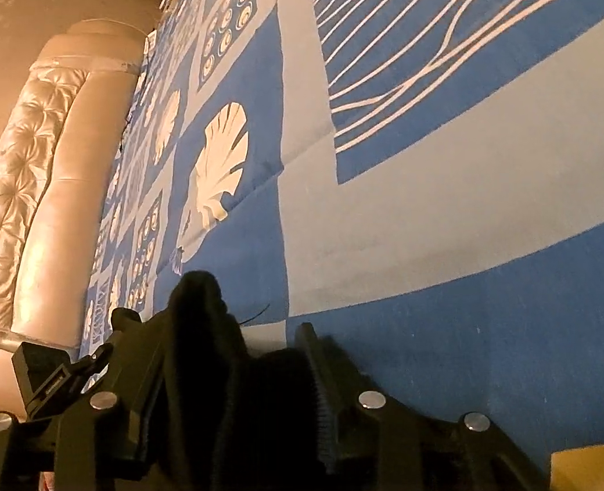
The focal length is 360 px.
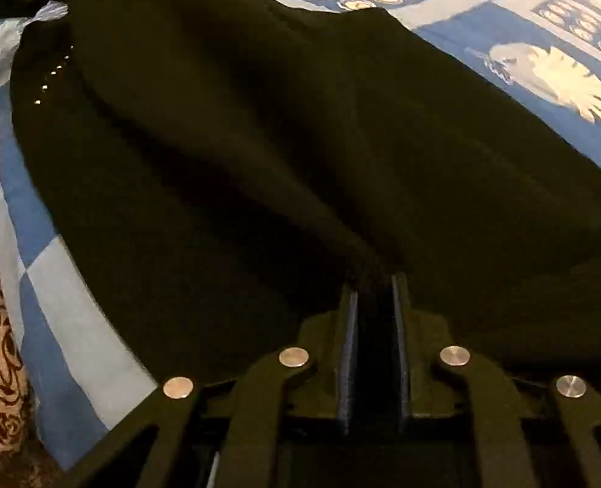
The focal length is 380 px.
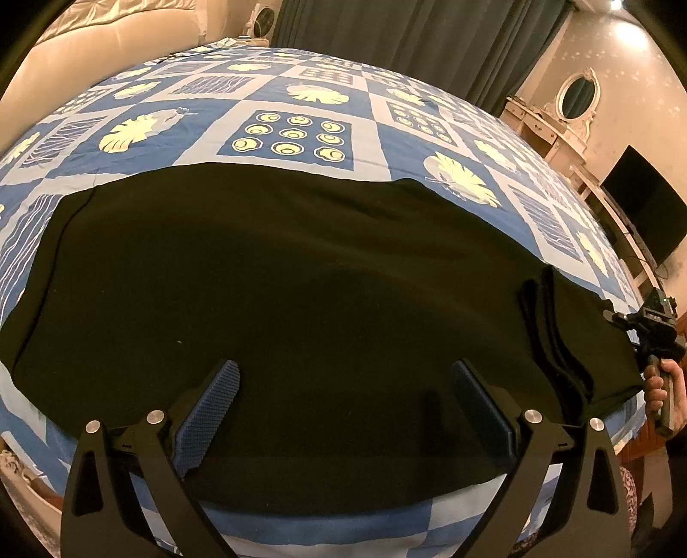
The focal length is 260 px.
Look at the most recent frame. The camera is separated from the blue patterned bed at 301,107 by 35 cm.
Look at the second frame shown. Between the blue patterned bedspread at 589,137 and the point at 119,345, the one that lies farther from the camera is the blue patterned bedspread at 589,137.
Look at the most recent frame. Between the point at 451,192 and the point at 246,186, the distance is 24 cm.
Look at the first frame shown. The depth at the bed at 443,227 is 10 cm.
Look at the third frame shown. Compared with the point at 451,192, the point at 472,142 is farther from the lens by 23 cm.
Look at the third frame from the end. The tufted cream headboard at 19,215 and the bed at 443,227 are 142 cm apart.
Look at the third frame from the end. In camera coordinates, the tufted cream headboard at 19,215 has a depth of 101 cm.
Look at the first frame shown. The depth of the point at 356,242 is 13 cm.
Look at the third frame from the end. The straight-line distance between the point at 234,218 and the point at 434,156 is 14 cm.
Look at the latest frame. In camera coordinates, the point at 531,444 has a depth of 5 cm.
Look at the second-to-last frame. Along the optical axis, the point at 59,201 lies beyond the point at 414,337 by 7 cm.
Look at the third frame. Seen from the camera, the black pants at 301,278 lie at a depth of 13 cm.
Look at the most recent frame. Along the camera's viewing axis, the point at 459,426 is 11 cm out.
